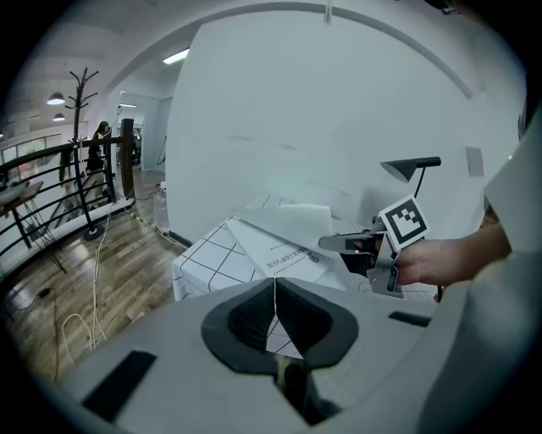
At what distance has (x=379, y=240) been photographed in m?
0.168

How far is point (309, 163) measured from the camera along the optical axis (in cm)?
66.0

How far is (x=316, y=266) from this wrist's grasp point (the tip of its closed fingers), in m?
0.217

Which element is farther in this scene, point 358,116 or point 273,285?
point 358,116

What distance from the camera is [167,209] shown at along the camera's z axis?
1102 millimetres

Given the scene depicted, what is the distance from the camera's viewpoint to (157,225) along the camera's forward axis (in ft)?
3.995

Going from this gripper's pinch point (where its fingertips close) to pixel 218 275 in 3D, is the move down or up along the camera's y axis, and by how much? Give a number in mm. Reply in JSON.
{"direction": "down", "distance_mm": 60}

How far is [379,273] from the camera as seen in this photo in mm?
166

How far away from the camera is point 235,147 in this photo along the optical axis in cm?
72.1

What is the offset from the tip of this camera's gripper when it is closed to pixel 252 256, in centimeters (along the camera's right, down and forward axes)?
(-5.0, 3.7, 16.6)

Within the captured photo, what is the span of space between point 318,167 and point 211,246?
645 millimetres

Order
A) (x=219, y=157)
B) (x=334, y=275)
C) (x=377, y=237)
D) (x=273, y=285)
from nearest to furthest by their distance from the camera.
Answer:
(x=273, y=285), (x=377, y=237), (x=334, y=275), (x=219, y=157)

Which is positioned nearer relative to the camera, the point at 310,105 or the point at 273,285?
the point at 273,285

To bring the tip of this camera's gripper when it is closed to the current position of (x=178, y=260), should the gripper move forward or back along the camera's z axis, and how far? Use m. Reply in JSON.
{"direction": "forward", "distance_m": 0.108}

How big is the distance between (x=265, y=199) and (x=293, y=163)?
0.857 feet

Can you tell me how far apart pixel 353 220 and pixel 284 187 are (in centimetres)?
46.4

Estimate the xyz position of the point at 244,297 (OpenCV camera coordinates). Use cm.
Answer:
(-1.7, 5.1, 7.1)

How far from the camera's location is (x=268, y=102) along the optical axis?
58.1 cm

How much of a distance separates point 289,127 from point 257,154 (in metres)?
0.234

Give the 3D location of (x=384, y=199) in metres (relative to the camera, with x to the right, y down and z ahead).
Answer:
(0.670, -0.097, 0.617)

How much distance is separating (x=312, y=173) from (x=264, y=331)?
2.352ft

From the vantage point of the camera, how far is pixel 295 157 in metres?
0.666

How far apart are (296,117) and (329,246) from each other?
2.261 ft

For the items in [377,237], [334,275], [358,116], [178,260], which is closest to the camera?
[377,237]

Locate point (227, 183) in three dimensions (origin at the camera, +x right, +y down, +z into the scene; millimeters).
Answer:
(-297, -217, 815)

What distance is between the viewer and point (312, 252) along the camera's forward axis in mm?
332

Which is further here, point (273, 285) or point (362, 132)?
point (362, 132)
